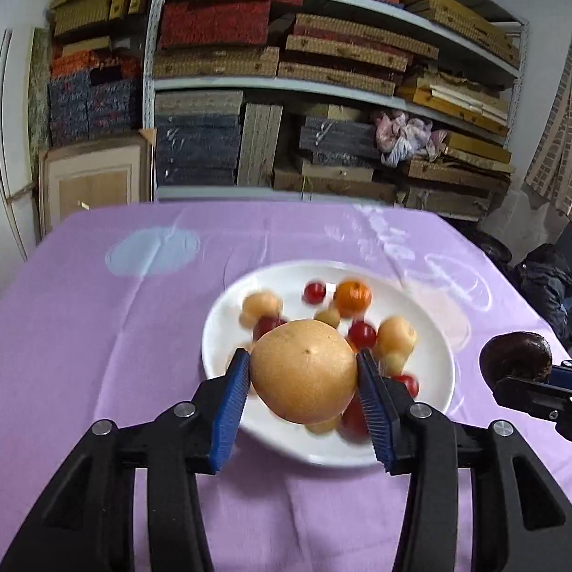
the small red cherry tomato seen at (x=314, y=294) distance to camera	34.5 cm
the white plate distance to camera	28.8 cm
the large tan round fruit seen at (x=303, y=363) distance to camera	10.7 cm
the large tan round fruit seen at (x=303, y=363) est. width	4.3 cm
